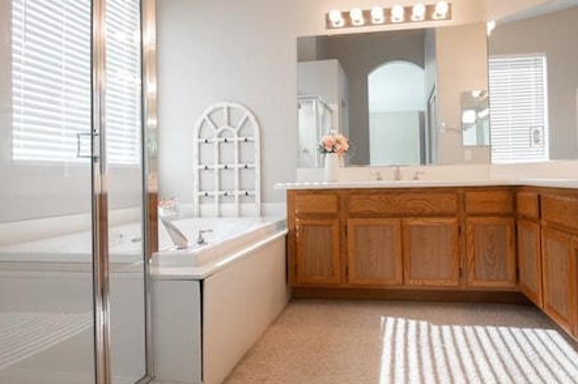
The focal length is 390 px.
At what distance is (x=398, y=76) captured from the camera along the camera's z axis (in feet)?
10.0

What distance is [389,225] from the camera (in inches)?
101

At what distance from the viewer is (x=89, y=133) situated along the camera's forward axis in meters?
1.56

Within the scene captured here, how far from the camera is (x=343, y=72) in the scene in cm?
317

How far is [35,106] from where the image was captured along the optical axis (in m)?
1.80

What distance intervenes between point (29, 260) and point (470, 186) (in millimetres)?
2373

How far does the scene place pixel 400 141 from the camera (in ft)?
10.0

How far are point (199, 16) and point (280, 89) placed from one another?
3.31 feet

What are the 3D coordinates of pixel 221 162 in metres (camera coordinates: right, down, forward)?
(-0.57, -0.26, 3.47)

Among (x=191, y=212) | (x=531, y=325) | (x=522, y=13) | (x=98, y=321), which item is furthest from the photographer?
(x=191, y=212)

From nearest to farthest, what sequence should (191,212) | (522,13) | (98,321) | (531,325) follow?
(98,321) < (531,325) < (522,13) < (191,212)

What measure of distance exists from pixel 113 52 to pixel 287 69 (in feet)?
5.92

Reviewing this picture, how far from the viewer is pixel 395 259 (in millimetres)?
2573

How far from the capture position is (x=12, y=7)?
1804 mm

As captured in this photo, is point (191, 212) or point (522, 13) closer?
point (522, 13)

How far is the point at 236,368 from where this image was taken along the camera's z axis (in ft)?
6.19

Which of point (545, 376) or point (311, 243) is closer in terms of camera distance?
point (545, 376)

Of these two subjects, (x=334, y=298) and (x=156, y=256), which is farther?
(x=334, y=298)

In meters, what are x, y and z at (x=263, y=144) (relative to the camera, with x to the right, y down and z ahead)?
(-0.20, -0.41, 3.36)

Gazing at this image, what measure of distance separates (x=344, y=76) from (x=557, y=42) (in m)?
1.55

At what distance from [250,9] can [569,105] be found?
260 centimetres

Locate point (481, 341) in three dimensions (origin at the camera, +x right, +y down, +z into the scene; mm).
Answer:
(1027, 792, 2002)

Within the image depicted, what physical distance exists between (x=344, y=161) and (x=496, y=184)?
1194mm
